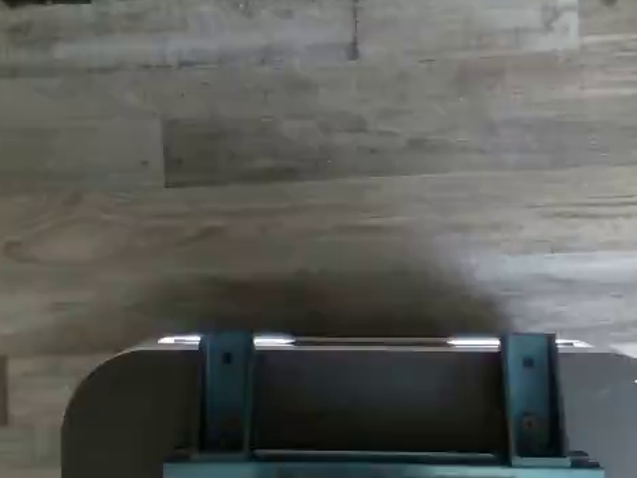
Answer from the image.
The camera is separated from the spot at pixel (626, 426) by 66 centimetres.
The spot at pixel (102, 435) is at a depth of 66 centimetres.
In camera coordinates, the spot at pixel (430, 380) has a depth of 65 centimetres.
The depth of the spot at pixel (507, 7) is 98 centimetres.
